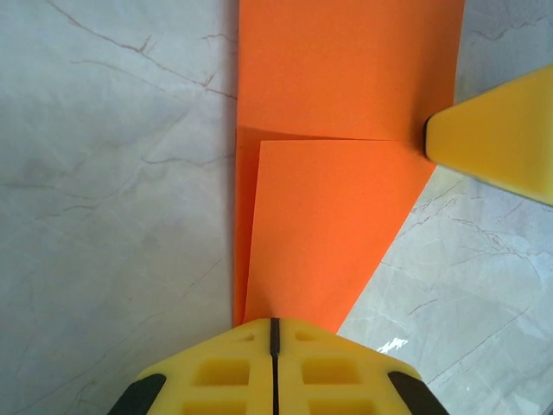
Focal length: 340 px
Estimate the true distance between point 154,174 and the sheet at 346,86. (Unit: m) That's roughly 0.059 m.
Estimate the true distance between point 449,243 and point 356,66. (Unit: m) That's roughly 0.085 m.
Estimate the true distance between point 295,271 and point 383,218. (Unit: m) That's roughly 0.038 m.
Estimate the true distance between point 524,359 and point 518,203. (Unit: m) That's roughly 0.101 m.
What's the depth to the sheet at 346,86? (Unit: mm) 97 mm, roughly.
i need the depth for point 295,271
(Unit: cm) The depth is 9.5 cm.
